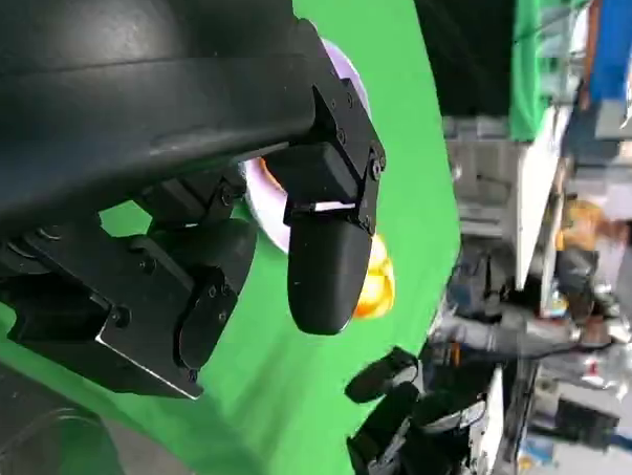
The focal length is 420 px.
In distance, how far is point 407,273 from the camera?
65.7 cm

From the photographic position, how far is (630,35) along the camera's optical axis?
0.875 m

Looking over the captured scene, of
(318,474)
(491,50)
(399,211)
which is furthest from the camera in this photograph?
(491,50)

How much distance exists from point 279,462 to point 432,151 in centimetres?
51.6

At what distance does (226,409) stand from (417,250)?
0.434 metres

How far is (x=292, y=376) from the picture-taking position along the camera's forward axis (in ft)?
1.408

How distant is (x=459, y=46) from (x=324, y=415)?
861 mm

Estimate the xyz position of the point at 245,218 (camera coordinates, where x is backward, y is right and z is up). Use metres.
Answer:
(-0.338, -0.057, 0.015)

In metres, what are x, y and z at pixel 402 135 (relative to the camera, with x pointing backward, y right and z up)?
(-0.585, 0.123, 0.145)

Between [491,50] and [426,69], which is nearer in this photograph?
[426,69]

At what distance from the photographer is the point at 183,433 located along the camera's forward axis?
1.033ft

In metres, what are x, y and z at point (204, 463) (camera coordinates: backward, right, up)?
(-0.337, -0.092, -0.188)

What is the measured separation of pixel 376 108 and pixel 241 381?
354 mm

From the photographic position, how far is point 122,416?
0.900 ft

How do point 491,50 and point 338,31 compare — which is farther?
point 491,50

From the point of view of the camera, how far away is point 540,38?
2.948 feet

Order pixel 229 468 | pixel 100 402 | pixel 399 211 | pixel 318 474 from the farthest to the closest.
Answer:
1. pixel 399 211
2. pixel 318 474
3. pixel 229 468
4. pixel 100 402

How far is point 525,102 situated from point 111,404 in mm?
1039

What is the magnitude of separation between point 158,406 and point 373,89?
40.7 centimetres

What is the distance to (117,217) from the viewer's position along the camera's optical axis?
249 mm

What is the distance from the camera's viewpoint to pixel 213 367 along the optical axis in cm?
33.3

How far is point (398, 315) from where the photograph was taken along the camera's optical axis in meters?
0.652

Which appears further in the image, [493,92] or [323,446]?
[493,92]
